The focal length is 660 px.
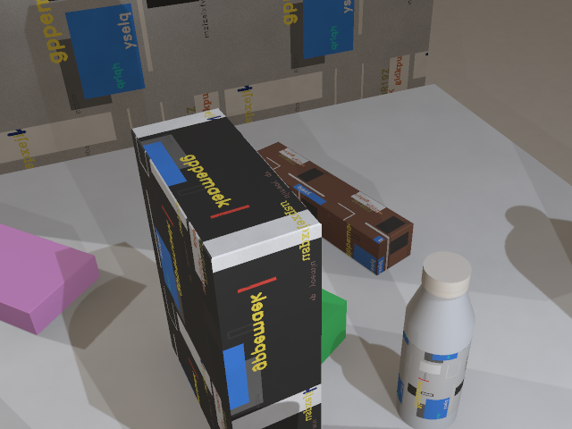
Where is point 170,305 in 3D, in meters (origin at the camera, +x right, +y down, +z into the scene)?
(-0.086, 0.067, 0.496)

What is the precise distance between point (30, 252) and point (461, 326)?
1.309 feet

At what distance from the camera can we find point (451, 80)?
8.572 ft

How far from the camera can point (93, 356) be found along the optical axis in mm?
548

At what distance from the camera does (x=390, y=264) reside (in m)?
0.62

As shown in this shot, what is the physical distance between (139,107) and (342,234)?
0.35 m

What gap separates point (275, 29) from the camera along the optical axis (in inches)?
33.41

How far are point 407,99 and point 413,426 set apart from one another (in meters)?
0.53

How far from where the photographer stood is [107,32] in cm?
77.3

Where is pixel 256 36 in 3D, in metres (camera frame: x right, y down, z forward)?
(-0.038, -0.226, 0.843)

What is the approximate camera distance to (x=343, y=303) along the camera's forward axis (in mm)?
527

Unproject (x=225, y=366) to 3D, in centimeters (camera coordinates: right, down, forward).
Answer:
(-3.3, 8.5, 37.1)

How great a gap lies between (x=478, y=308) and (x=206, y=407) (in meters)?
0.25

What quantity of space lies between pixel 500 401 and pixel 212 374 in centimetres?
22.7

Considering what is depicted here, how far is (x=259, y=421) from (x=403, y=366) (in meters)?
0.11

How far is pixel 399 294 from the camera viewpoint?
0.59m

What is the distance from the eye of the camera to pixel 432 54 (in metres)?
2.83

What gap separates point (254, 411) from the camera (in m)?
0.40
